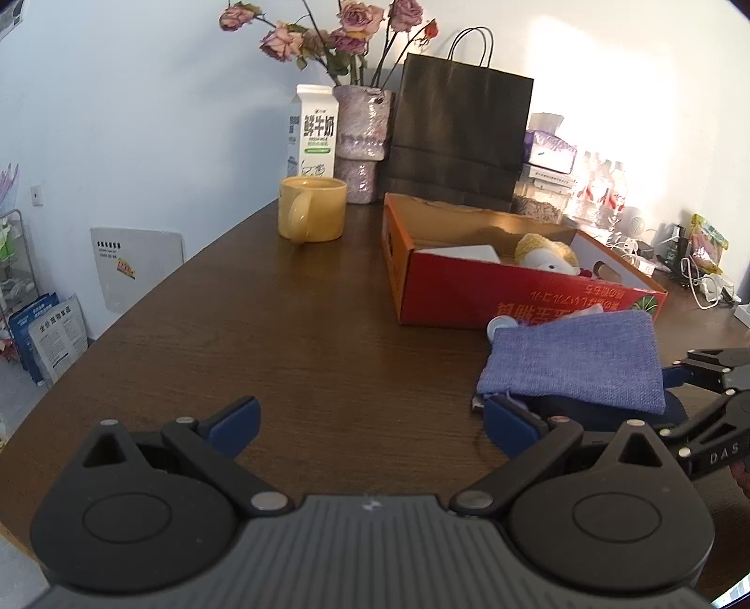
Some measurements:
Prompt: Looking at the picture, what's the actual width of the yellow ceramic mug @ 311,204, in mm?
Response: 91 millimeters

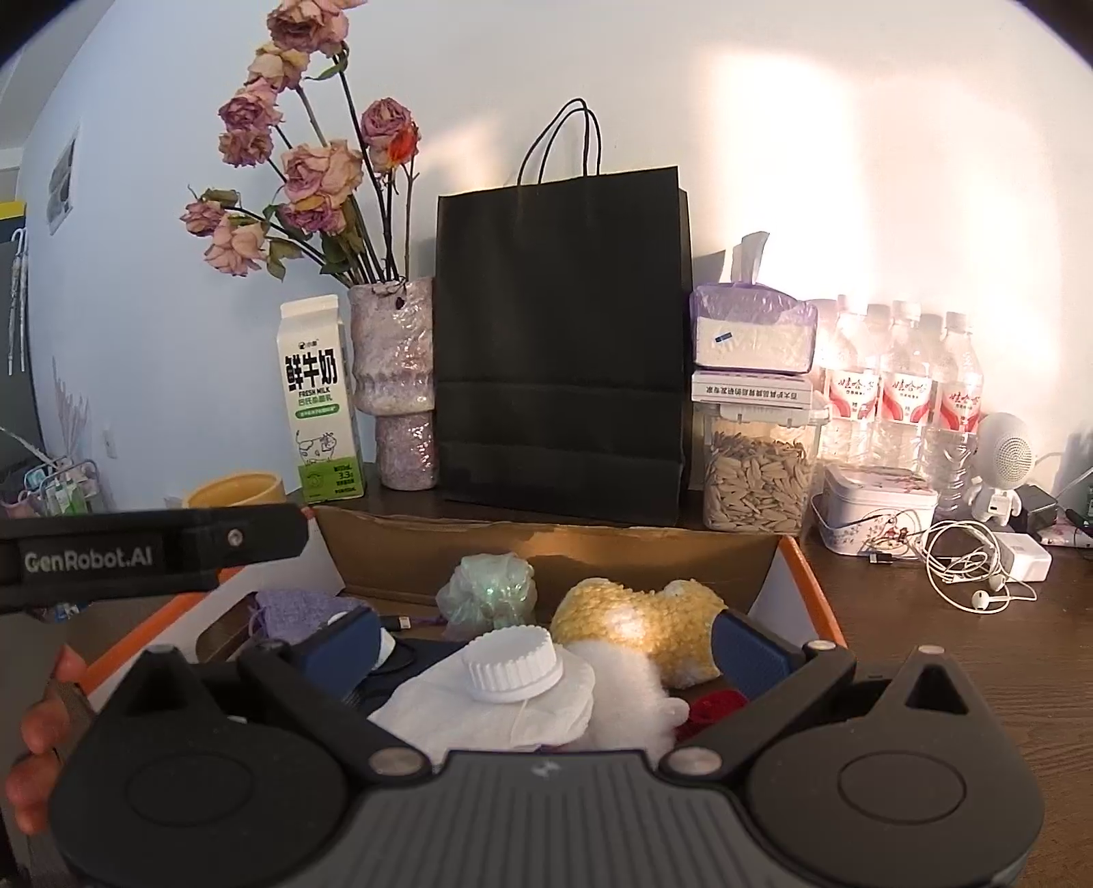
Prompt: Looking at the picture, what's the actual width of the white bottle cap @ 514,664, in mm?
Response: 36 millimeters

